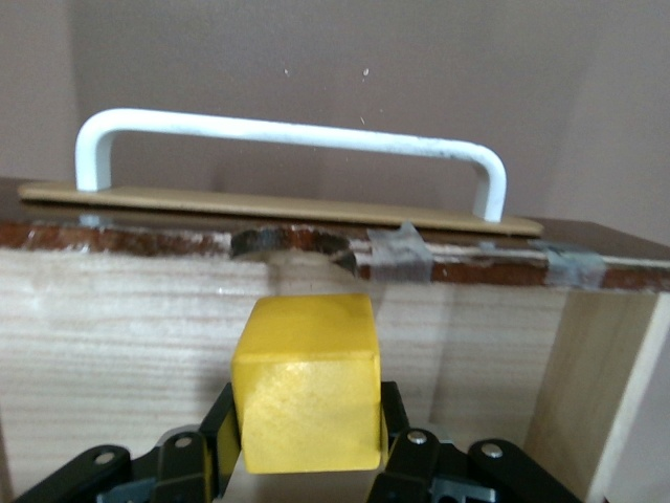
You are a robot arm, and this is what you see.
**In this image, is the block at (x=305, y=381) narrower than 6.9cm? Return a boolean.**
true

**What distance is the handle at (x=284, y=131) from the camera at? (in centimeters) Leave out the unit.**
14.5

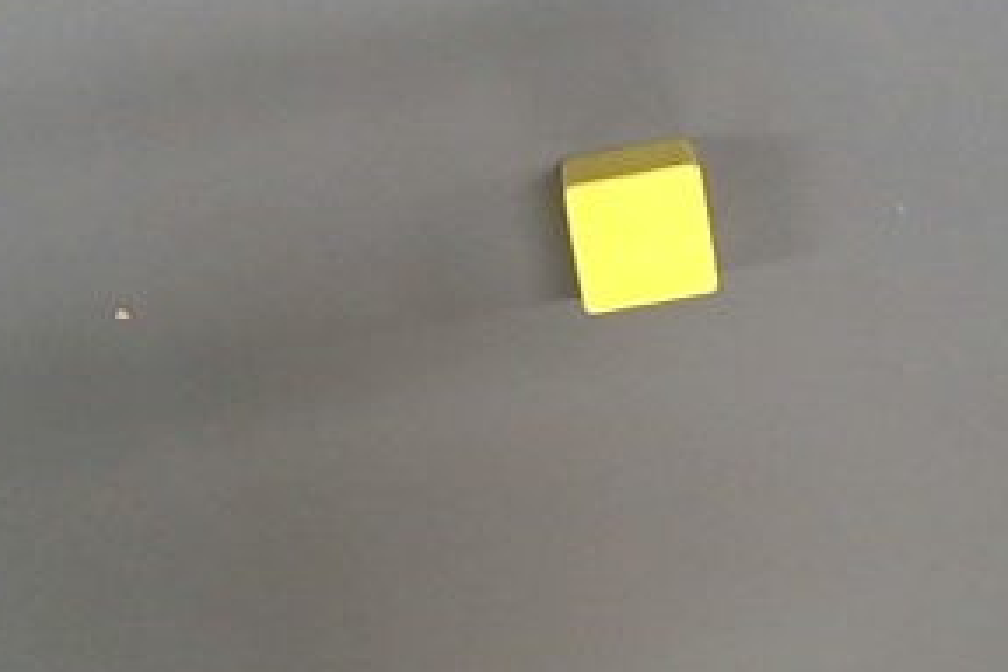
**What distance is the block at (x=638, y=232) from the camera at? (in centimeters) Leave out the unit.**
47.9

